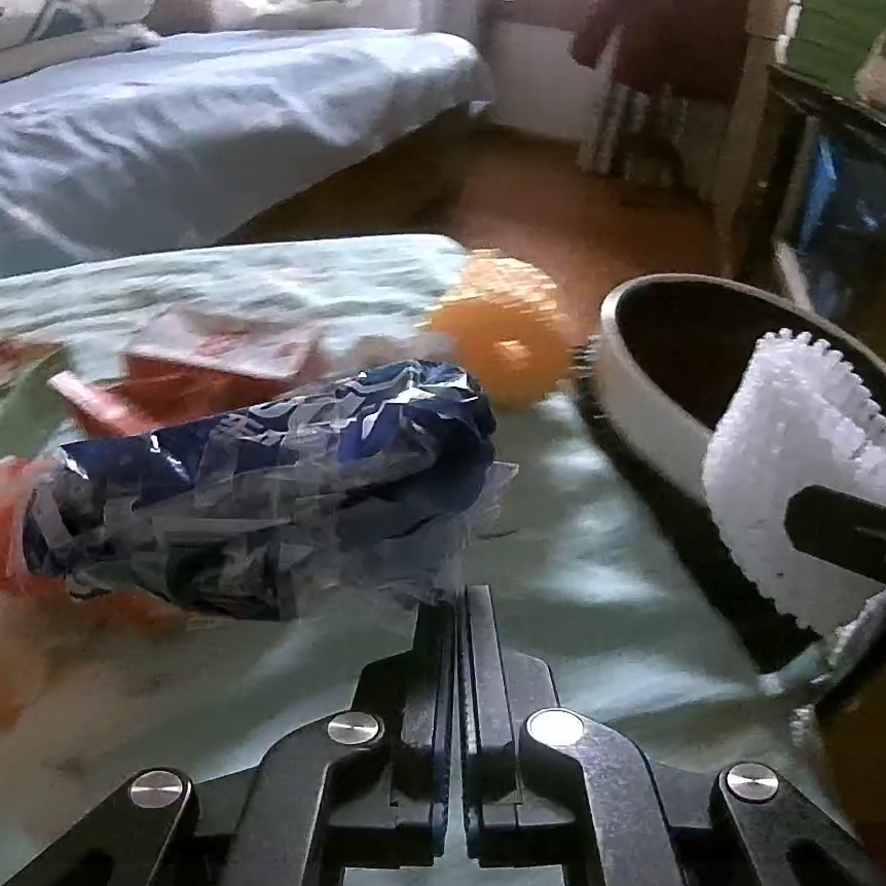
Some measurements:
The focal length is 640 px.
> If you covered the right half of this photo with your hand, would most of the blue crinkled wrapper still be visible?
yes
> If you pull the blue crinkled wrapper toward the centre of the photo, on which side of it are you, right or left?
right
